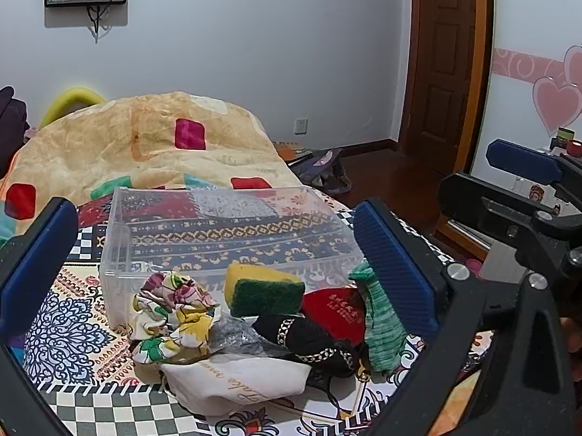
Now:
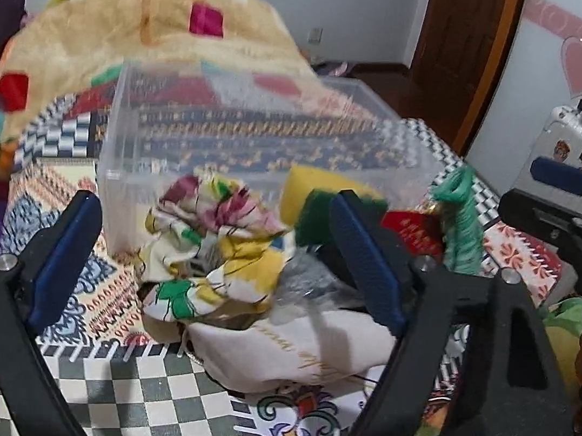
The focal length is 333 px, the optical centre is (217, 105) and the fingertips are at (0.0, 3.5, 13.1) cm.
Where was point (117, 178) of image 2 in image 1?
[113, 275]
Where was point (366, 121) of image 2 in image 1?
[324, 215]
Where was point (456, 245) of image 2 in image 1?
[373, 310]
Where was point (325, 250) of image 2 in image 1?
[259, 319]
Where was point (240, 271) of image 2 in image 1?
[188, 329]
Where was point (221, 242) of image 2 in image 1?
[177, 313]
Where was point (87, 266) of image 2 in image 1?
[95, 335]
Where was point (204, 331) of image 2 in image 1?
[169, 368]
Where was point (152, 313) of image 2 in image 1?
[137, 359]
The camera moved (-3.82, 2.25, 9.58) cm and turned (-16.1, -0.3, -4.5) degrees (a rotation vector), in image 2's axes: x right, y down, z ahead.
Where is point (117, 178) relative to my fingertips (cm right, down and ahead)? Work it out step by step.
Match in image 1: (113, 275)
Lens distortion: too large to triangulate
Depth ≈ 16.7 cm
Right of the camera ≈ -5.2 cm
Down from the camera ≈ 3.8 cm
Offset = (right, down, depth) - fingertips = (-5.2, 3.8, 16.7) - (0.0, 3.5, 13.1) = (-5.2, 0.3, 3.6) cm
Is that point where the fingertips would close? no
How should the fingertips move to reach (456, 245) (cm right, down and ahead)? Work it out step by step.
Match in image 1: (373, 310)
Lens distortion: too large to triangulate
Depth ≈ 16.5 cm
Right of the camera ≈ 16.0 cm
Down from the camera ≈ 9.3 cm
Offset = (right, down, depth) - fingertips = (16.0, 9.3, 16.5) - (0.0, 3.5, 13.1) = (16.0, 5.8, 3.4) cm
Is that point where the fingertips would close? no
